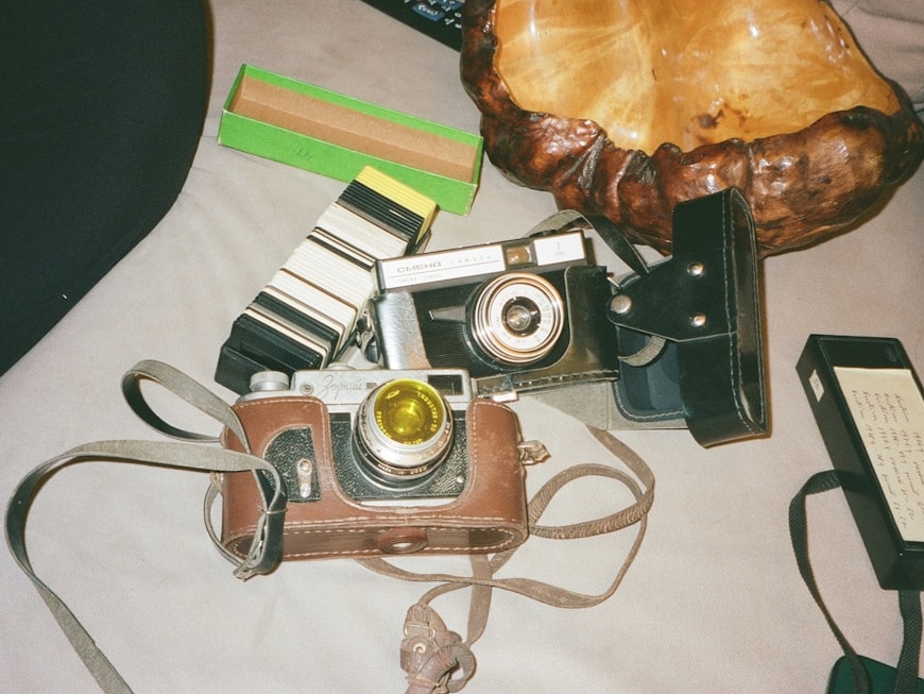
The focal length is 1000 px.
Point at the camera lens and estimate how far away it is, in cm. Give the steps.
Pixel: (403, 430)
Edges: (382, 481), (422, 382)
Apparent size = sqrt((422 - 382)^2 + (481 - 382)^2) = 107 px
Physical size: about 4.9 cm
Distance from the camera = focal length * physical size / apparent size = 1000 * 4.9 / 107 = 45.8 cm
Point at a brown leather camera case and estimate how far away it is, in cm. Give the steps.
Pixel: (371, 521)
Edges: (224, 485), (524, 497)
Apparent size = sqrt((524 - 224)^2 + (497 - 485)^2) = 300 px
Physical size: about 14.0 cm
Distance from the camera = focal length * physical size / apparent size = 1000 * 14.0 / 300 = 46.7 cm
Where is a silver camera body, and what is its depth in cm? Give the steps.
Pixel: (499, 314)
Edges: (370, 307), (612, 326)
Apparent size = sqrt((612 - 370)^2 + (326 - 307)^2) = 243 px
Physical size: about 12.6 cm
Distance from the camera = focal length * physical size / apparent size = 1000 * 12.6 / 243 = 51.9 cm
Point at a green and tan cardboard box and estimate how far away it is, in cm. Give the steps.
Pixel: (348, 137)
Edges: (227, 103), (480, 173)
Apparent size = sqrt((480 - 227)^2 + (173 - 103)^2) = 263 px
Physical size: about 15.6 cm
Distance from the camera = focal length * physical size / apparent size = 1000 * 15.6 / 263 = 59.3 cm
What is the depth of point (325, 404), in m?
0.465
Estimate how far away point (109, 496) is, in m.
0.509
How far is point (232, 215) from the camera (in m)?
0.585
